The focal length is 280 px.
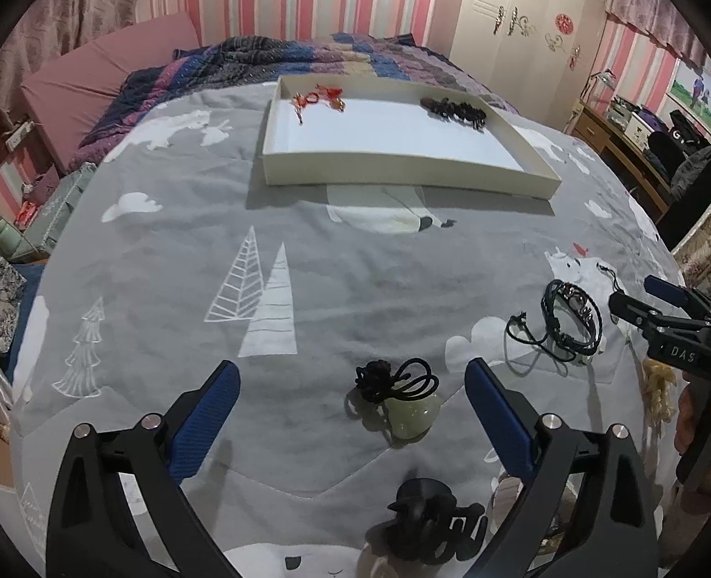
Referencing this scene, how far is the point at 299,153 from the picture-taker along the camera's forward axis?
20.2 cm

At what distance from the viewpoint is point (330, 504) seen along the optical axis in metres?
0.116

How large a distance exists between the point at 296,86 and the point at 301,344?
14.61 inches

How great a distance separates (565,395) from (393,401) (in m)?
0.139

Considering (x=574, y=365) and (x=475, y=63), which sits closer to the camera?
(x=574, y=365)

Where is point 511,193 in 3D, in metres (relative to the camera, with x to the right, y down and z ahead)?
(0.173, -0.105, 0.267)

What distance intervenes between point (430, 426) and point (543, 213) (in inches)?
10.47

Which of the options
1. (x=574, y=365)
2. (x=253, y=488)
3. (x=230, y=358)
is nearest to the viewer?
(x=253, y=488)

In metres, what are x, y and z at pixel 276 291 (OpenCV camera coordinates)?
(-0.050, 0.001, 0.177)

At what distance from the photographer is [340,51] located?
3.955 feet

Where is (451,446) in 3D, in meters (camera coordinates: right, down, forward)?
(0.055, 0.090, 0.138)

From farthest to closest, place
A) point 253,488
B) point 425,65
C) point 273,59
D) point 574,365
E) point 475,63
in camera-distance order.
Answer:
point 475,63 → point 425,65 → point 273,59 → point 574,365 → point 253,488

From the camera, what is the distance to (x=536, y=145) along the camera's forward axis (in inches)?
14.88

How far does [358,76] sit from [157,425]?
0.449m

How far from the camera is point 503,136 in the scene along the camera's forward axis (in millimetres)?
339

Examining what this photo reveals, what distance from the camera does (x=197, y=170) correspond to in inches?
9.15

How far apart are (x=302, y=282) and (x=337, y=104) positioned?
0.282 metres

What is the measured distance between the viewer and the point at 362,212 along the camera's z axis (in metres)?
0.222

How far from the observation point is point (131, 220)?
0.191 metres

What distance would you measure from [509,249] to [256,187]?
22.9cm

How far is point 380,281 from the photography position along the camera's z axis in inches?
7.48

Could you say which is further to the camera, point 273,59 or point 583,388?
point 273,59

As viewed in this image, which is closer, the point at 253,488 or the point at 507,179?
the point at 253,488
